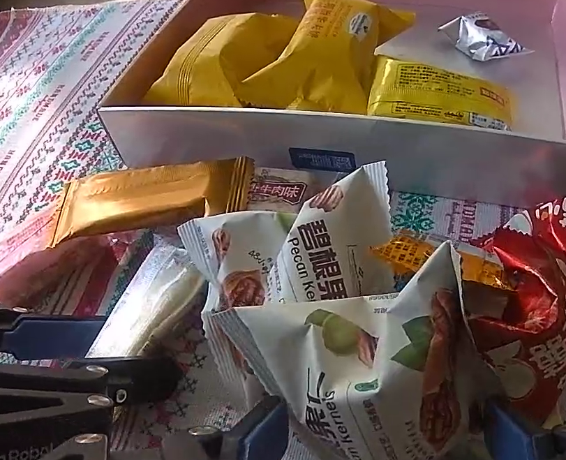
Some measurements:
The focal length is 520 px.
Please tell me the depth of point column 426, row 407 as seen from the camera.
0.127 m
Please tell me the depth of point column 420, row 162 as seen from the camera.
0.230 m
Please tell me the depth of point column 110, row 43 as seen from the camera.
0.409 m
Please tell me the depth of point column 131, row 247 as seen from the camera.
0.267 m
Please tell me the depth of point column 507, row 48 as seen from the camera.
0.289 m
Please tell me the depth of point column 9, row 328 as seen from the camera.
0.189 m
